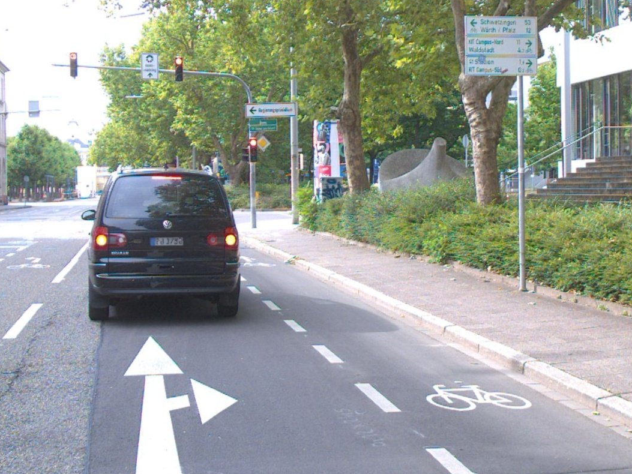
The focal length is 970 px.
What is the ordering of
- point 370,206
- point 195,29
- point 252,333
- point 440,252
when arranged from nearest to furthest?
point 252,333 → point 440,252 → point 370,206 → point 195,29

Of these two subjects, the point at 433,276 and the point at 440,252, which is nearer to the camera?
the point at 433,276

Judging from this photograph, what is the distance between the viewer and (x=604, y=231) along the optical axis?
1292cm

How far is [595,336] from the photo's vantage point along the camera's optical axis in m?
9.24

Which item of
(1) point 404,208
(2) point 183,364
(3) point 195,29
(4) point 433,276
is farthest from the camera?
(3) point 195,29

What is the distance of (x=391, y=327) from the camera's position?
11.0m

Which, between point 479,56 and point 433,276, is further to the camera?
point 433,276

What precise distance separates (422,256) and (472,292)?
194 inches

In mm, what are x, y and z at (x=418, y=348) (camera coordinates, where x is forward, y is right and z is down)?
(9440, 999, 1034)

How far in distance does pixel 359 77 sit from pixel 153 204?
52.9 feet

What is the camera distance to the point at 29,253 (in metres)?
23.4

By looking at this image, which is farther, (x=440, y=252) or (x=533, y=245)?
(x=440, y=252)

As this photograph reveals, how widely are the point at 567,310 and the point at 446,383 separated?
12.3 feet

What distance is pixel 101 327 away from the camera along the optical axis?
36.3ft

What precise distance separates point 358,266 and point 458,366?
925 cm

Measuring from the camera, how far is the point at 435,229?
17.2 m

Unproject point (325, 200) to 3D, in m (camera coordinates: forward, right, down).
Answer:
(32.42, 0.32, -1.16)

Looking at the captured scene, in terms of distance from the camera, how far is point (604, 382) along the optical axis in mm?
7305

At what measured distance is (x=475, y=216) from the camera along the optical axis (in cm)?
1610

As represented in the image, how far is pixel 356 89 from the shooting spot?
26202 mm

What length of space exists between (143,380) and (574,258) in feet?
21.5

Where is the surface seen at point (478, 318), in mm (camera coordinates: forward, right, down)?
(10803, 1819, 870)

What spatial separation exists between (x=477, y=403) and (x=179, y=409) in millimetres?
2133
